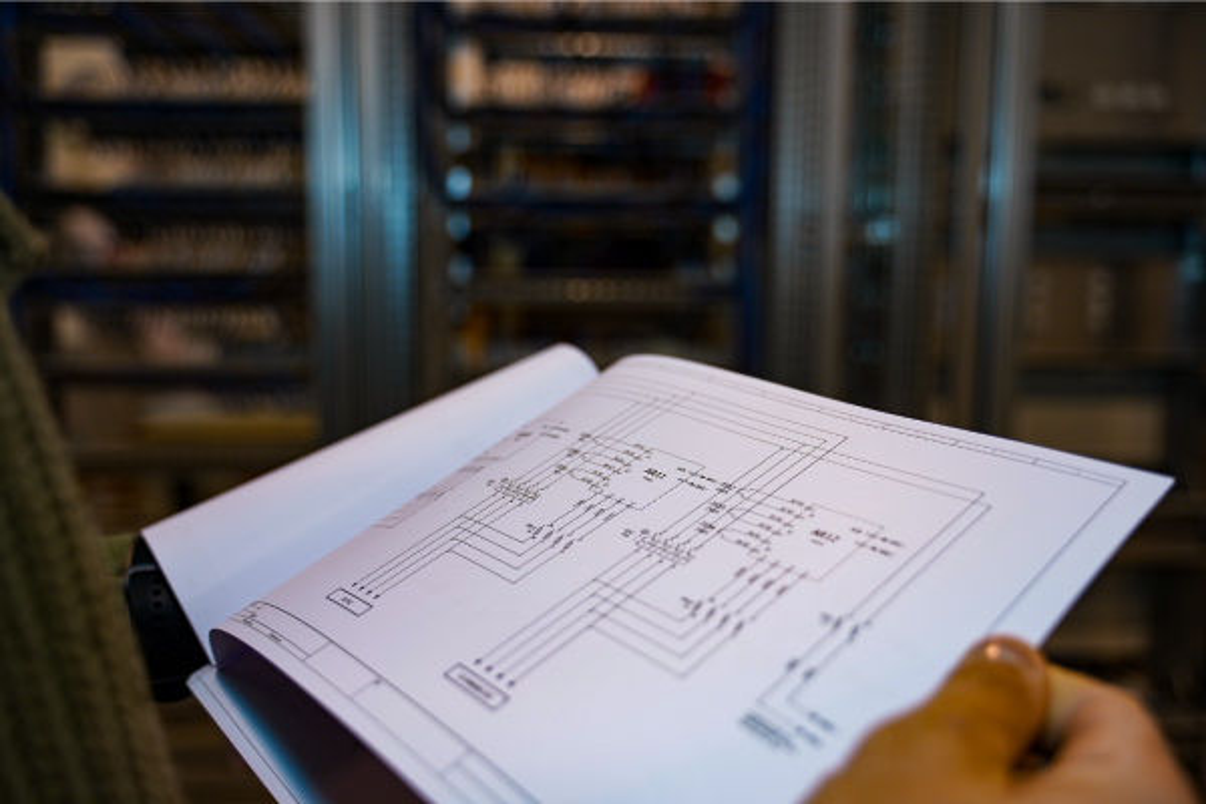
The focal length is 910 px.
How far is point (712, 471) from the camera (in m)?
0.259
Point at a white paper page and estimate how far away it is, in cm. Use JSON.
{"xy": [344, 487], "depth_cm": 32.2}
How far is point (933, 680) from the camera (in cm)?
18.9
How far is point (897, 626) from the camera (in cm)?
20.1
